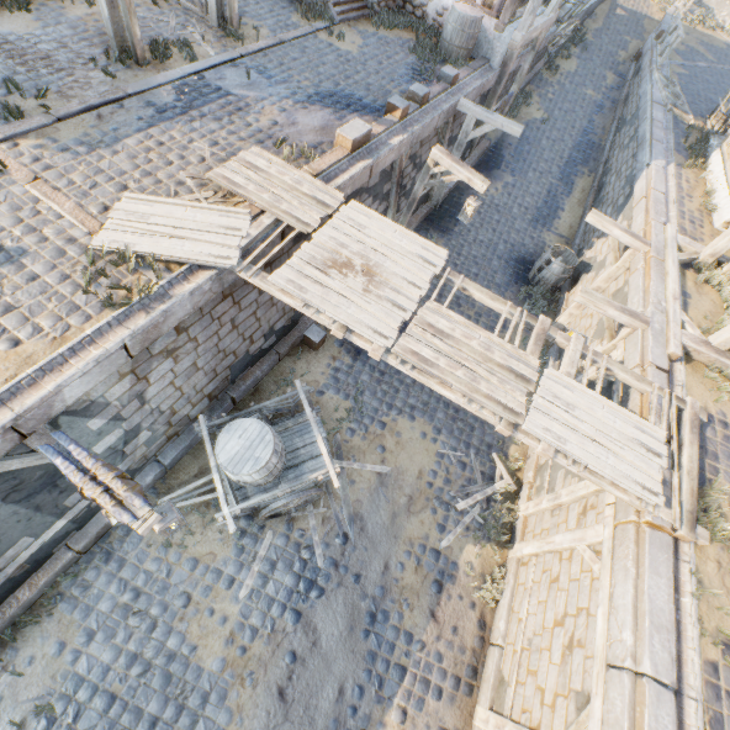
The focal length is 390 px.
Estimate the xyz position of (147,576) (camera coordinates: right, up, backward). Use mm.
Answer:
(-3651, -3549, -6560)

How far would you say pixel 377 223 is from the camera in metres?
6.91

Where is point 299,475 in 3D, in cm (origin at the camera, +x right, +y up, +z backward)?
(-119, -199, -708)

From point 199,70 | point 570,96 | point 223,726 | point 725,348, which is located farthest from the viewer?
point 570,96

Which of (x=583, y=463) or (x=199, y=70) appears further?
(x=199, y=70)

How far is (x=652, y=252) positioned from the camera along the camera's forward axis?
8557 mm

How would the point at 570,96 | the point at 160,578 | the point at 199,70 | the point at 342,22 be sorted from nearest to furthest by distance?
the point at 160,578 → the point at 199,70 → the point at 342,22 → the point at 570,96

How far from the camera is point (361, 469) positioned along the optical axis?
27.0 ft

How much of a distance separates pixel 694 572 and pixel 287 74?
39.4 ft

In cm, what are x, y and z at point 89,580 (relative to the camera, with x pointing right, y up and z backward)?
(-449, -351, -637)

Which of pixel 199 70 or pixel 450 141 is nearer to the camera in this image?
pixel 199 70

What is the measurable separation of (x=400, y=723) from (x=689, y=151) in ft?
54.0

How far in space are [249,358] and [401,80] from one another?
8.30m

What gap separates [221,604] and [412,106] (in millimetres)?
11188

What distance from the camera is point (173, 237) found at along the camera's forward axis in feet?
19.6

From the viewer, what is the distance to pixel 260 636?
254 inches

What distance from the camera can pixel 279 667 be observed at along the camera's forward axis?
631 cm

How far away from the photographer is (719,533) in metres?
5.35

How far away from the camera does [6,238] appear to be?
551cm

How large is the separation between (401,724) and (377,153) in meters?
10.5

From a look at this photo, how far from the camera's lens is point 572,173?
1514 cm

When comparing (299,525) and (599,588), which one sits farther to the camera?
(299,525)

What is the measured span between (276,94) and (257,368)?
6.08 m
